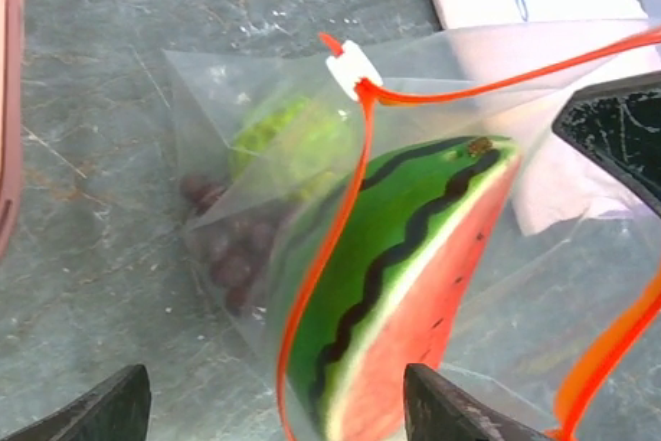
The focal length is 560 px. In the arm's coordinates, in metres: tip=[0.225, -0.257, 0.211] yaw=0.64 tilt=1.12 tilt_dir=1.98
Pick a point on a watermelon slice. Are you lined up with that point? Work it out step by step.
Watermelon slice: pixel (383, 304)
Where the gripper would land if lowered straight down: (133, 396)
Gap right in the picture ~ 0.035 m
Gap up in the picture ~ 0.022 m
Picture right, in the arm's axes = (cos(yaw), sin(yaw)) = (cos(0.64), sin(0.64)) = (0.802, 0.597)
Picture up, in the arm's axes = (-sin(yaw), cos(yaw)) = (-0.597, 0.802)
Move = gap right * picture right + gap up * picture up = 0.035 * (0.802, 0.597) + 0.022 * (-0.597, 0.802) = (0.015, 0.039) m
Target = tip + move = (0.225, -0.257) + (0.015, 0.039) = (0.240, -0.218) m
Length of the move = sqrt(0.015**2 + 0.039**2) = 0.042 m
Lined up (within 0.02 m)? 0.042 >= 0.02, so no
